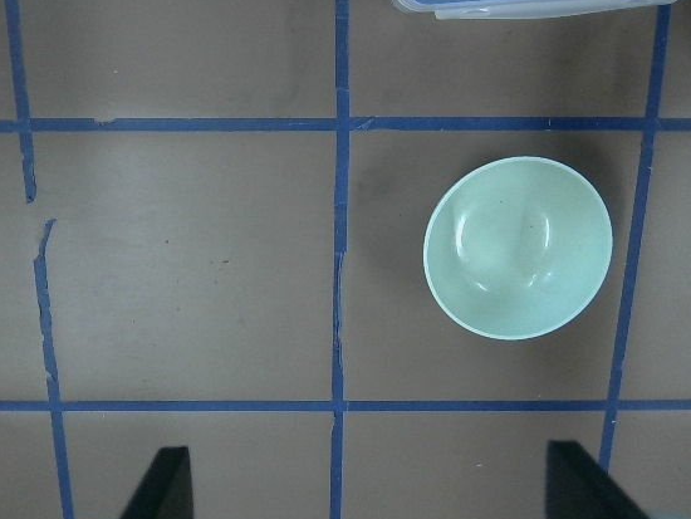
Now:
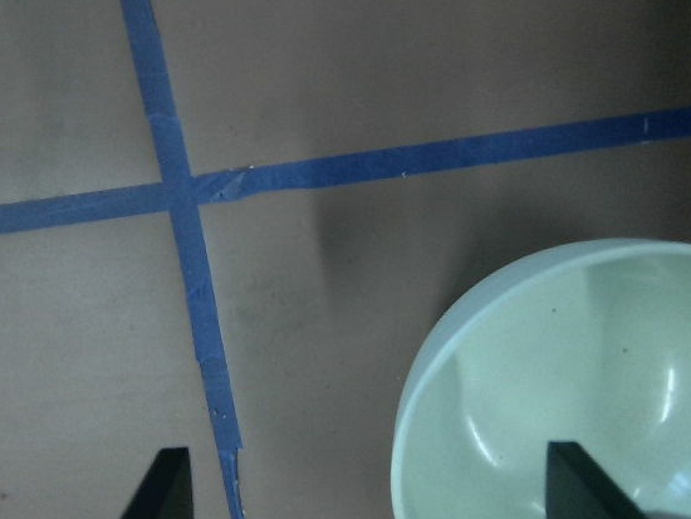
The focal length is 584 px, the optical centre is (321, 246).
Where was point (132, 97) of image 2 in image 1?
[331, 79]
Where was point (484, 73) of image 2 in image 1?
[482, 90]
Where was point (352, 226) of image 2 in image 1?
[415, 150]
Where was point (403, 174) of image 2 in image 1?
[442, 129]
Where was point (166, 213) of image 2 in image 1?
[335, 131]
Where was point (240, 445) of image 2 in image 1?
[345, 250]
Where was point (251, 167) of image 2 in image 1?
[376, 116]
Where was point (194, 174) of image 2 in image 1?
[351, 116]
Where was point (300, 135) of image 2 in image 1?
[400, 105]
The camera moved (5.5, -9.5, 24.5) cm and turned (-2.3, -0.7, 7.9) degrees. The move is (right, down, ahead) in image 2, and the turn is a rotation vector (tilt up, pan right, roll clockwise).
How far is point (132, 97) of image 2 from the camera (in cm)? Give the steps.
Same point in image 1: (331, 79)
Lens distortion: small
Without the rotation = (331, 79) rotated by (2.3, 0.7, -7.9) degrees = (313, 53)
Shift in x = 313 - 132 = 181 px
Pixels from centre = 313 - 321 = -8 px
Depth = (focal length * move right - pixels from centre * move ahead) / shift = (584 * 5.5 - (-8) * 24.5) / 181 = (3212 - (-196)) / 181 = 3408 / 181 = 18.8 cm
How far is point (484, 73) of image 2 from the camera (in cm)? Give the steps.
Same point in image 1: (482, 90)
Lens distortion: small
Without the rotation = (482, 90) rotated by (2.3, 0.7, -7.9) degrees = (467, 43)
Shift in y = 43 - 73 = -30 px
Pixels from centre = 43 - 246 = -203 px
Depth = (focal length * move down - pixels from centre * move ahead) / shift = (584 * (-9.5) - (-203) * 24.5) / (-30) = (-5548 - (-4973.5)) / (-30) = -574.5 / (-30) = 19.1 cm
